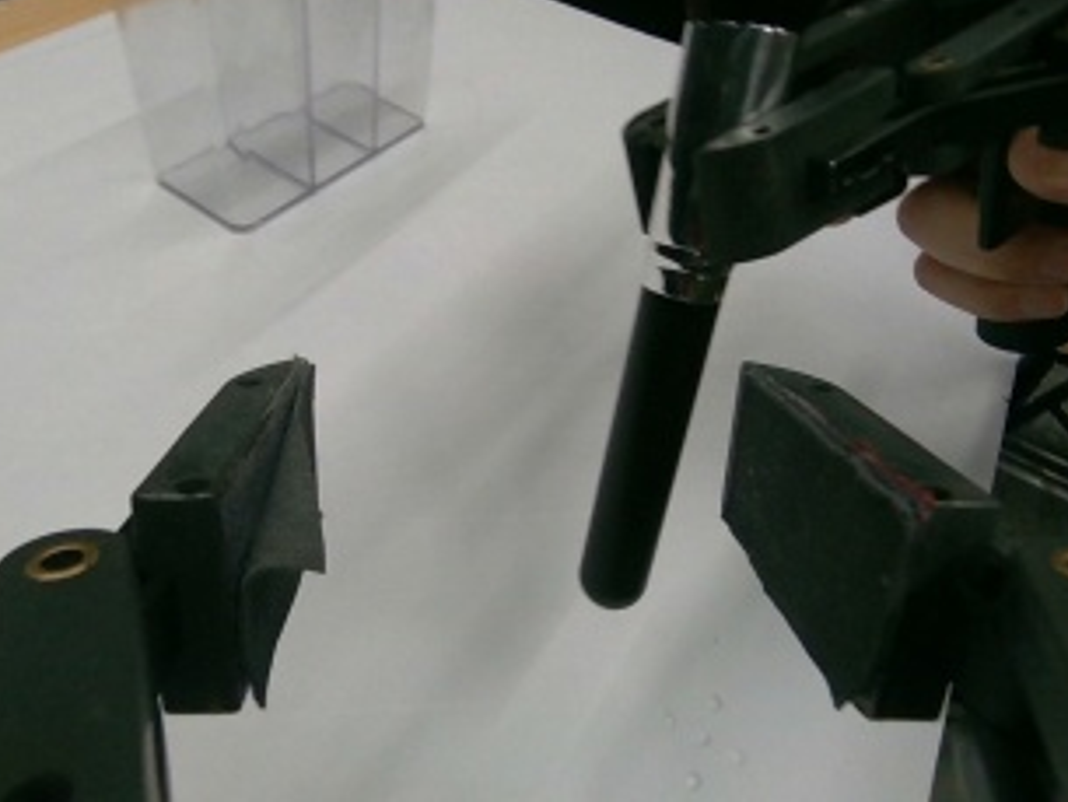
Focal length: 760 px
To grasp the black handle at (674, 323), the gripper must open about 1.4 cm.
